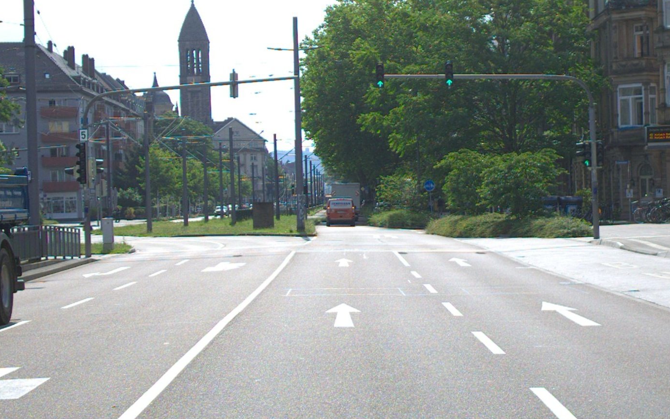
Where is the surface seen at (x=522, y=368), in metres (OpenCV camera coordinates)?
(1.68, 1.42, 14.87)

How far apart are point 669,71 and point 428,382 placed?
68066mm

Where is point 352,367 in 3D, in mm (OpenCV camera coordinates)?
(161, 1420, 14981)

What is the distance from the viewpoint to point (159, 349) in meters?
17.3

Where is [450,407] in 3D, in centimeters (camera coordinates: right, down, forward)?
(84, 144, 1213)

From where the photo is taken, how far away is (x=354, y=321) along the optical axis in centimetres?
2119

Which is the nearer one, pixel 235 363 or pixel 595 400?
pixel 595 400

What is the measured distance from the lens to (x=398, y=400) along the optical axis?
12.6 meters

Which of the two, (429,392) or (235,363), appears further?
(235,363)

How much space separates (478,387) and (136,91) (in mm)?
43213

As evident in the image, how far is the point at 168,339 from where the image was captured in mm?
18610

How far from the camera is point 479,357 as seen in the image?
15.9 m

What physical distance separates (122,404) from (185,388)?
0.89 meters

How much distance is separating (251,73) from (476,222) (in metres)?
17.3

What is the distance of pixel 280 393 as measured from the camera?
13065 millimetres

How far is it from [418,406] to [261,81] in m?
43.5

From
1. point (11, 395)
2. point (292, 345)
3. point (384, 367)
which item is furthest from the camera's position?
point (292, 345)

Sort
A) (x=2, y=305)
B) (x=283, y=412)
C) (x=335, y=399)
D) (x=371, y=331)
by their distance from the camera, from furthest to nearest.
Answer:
(x=2, y=305) > (x=371, y=331) > (x=335, y=399) > (x=283, y=412)

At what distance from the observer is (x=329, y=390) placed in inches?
524

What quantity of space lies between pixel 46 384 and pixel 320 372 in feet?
7.81

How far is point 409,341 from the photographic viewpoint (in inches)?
705

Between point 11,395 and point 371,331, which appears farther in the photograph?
point 371,331

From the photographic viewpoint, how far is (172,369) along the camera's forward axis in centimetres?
1513
